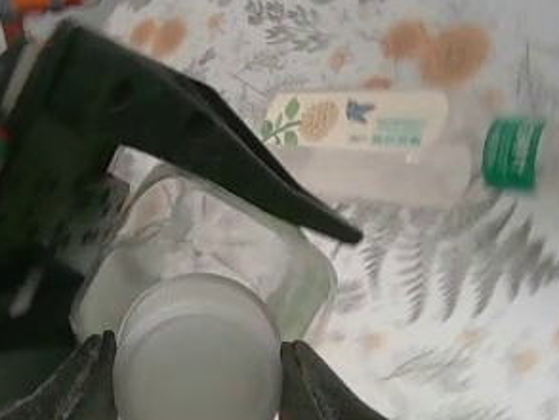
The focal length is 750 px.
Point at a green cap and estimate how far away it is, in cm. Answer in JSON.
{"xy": [516, 151], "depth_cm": 38.4}
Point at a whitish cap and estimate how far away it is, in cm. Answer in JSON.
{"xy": [201, 375], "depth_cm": 13.5}
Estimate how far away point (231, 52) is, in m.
0.615
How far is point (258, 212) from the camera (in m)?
0.204
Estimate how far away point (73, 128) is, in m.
0.180
